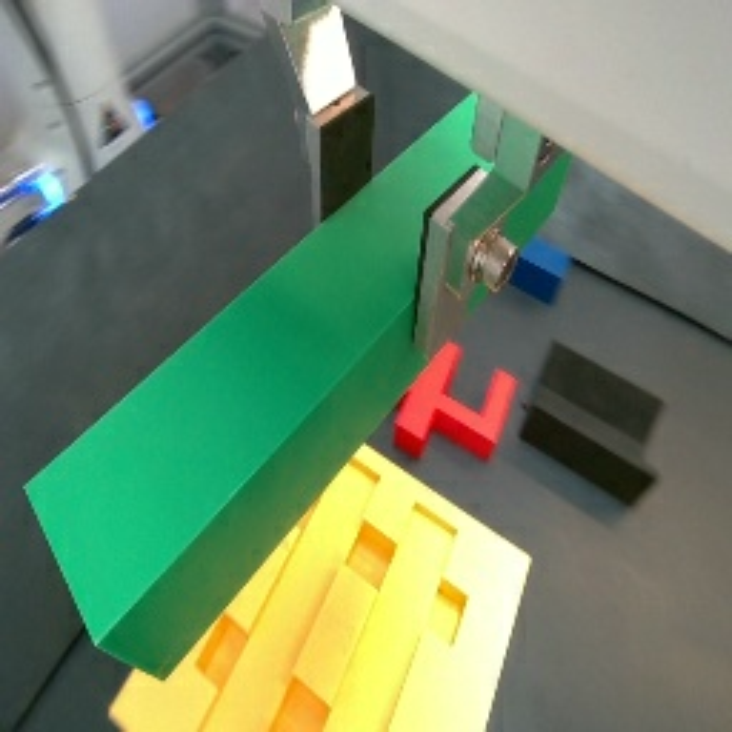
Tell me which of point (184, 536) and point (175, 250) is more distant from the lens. Point (175, 250)
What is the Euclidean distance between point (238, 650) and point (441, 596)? 0.166m
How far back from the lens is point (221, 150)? 0.481m
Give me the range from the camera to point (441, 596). 0.369m
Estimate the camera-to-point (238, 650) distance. 0.348m
